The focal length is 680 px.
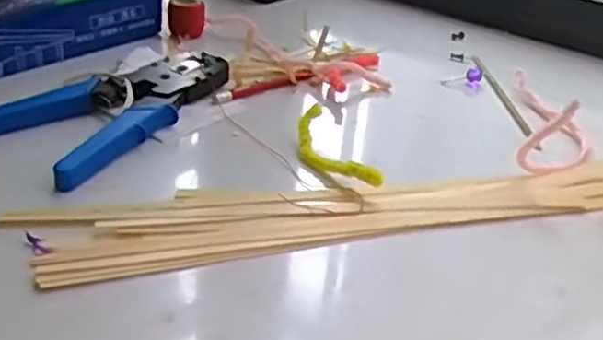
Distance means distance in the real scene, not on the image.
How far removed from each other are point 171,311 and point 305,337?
10.71 inches

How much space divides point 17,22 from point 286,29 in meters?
0.256

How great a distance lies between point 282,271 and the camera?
4.392ft

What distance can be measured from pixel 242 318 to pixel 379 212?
3.311 ft

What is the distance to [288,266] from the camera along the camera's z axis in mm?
1335

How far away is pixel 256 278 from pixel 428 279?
0.341m

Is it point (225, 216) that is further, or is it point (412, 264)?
point (412, 264)

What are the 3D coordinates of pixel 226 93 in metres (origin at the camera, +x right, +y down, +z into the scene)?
(-0.058, -0.059, 0.521)

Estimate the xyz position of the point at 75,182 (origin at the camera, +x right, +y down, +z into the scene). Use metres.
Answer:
(-0.138, 0.008, 0.411)

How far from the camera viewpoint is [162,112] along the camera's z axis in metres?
0.470

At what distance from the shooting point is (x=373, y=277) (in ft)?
4.041

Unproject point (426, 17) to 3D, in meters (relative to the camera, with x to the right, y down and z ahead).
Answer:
(0.151, -0.184, 0.821)

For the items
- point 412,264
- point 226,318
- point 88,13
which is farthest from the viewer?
point 226,318

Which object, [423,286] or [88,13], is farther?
[423,286]

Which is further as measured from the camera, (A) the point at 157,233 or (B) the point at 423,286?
(B) the point at 423,286

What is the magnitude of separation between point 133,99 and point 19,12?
132mm

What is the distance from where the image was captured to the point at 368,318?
1.262 m

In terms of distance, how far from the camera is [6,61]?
533mm

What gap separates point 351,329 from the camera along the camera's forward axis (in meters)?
1.280

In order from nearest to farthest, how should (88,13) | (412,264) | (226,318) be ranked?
(88,13), (412,264), (226,318)

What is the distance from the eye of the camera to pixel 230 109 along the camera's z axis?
0.513 meters

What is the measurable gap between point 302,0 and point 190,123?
33.2 cm

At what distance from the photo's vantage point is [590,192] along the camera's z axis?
1.442 ft
